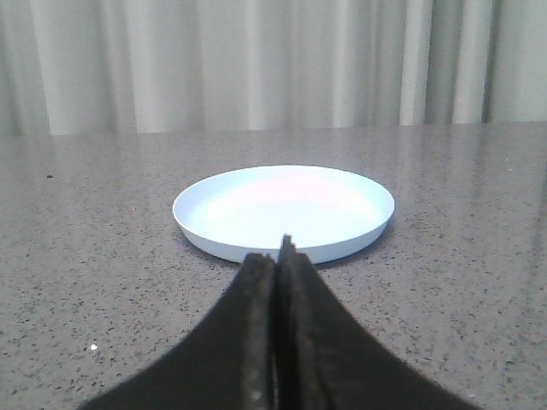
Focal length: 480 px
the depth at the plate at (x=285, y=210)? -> Approximately 43.5cm.
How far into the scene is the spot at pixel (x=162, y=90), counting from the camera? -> 71.8cm, roughly.
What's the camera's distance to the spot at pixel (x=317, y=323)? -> Maybe 8.5cm.
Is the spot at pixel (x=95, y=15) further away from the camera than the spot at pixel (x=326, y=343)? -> Yep
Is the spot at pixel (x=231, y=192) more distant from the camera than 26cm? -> Yep
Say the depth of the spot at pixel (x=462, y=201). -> 44.5cm.
